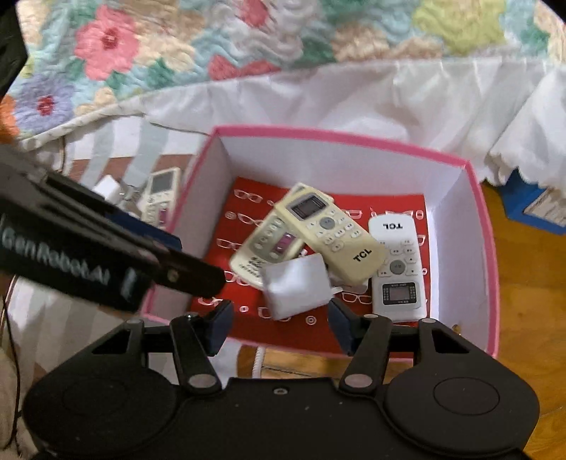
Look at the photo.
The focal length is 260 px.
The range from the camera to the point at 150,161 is 40.0 cm.
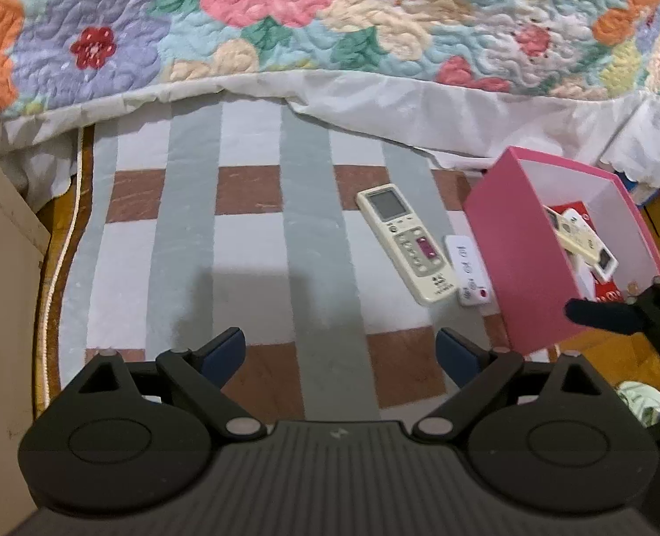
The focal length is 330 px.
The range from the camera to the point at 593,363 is 32.4 cm.
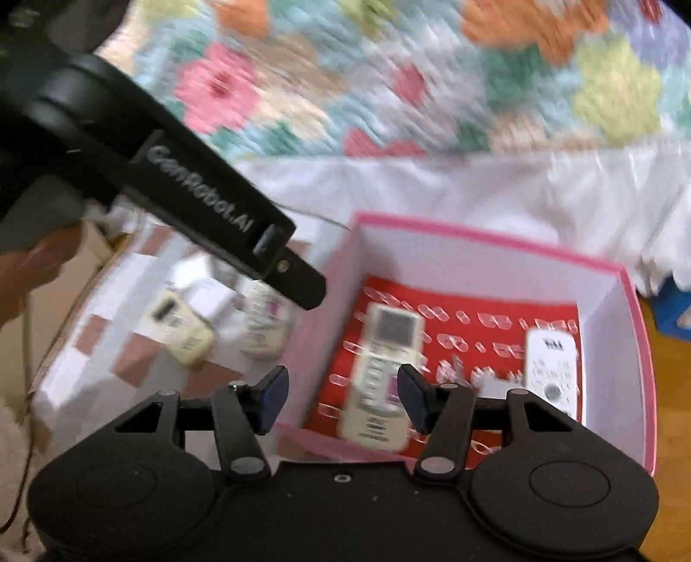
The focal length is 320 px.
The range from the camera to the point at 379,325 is 29.2 cm.
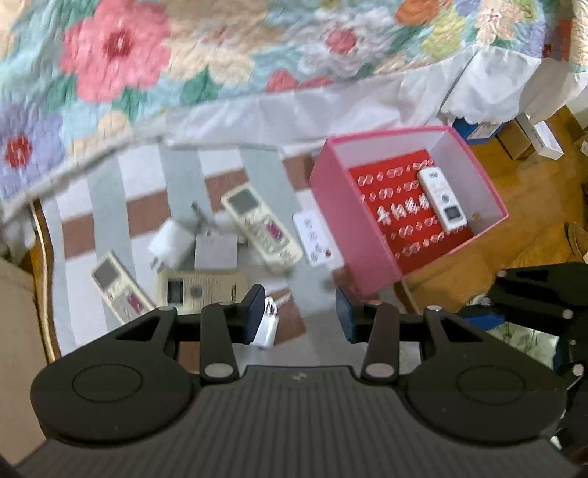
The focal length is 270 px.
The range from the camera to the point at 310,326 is 35.1 cm.
